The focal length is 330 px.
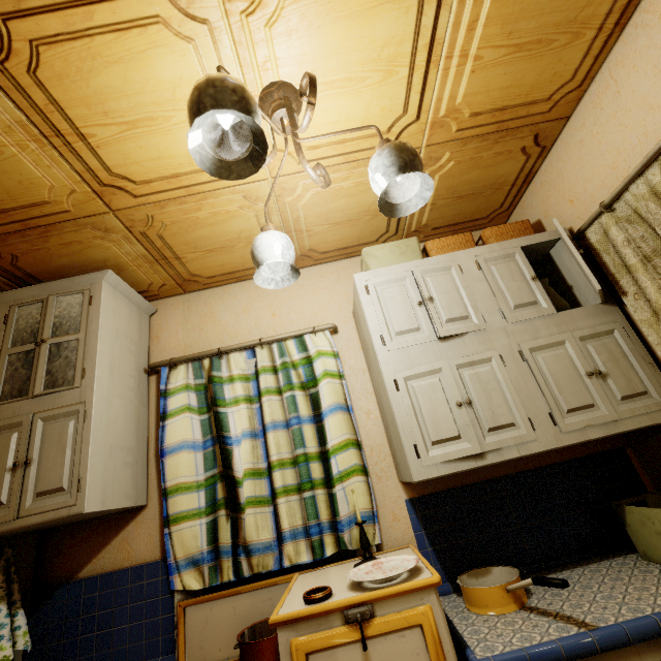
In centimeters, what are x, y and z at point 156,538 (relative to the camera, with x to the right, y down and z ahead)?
(-97, 116, 184)

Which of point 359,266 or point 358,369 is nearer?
point 358,369

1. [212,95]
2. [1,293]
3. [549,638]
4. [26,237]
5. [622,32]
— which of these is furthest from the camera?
[1,293]

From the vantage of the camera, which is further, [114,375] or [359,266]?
[359,266]

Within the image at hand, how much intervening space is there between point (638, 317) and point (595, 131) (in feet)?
3.17

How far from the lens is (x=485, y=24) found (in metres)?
1.32

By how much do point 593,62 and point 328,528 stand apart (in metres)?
2.64

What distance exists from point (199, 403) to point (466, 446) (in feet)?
5.15

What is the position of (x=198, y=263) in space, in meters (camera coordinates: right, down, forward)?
(-0.88, -0.45, 2.22)

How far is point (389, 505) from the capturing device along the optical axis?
1.84 meters

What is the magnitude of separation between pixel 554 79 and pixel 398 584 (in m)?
2.32

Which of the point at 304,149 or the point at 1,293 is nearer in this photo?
the point at 304,149

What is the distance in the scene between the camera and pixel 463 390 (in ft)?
5.18

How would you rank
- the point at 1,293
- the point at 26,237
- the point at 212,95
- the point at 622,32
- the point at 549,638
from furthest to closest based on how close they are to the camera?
the point at 1,293
the point at 26,237
the point at 622,32
the point at 549,638
the point at 212,95

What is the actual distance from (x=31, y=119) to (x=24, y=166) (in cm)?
25

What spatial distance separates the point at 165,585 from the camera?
1729 mm

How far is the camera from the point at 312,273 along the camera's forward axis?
2.49m

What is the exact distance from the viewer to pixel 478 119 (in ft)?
5.56

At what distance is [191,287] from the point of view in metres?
2.44

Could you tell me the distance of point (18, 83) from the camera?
1.17 m

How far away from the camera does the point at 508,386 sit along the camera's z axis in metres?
1.59

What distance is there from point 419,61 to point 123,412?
7.46 feet

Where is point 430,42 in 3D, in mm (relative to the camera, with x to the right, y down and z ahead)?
(403, -1162, 1335)
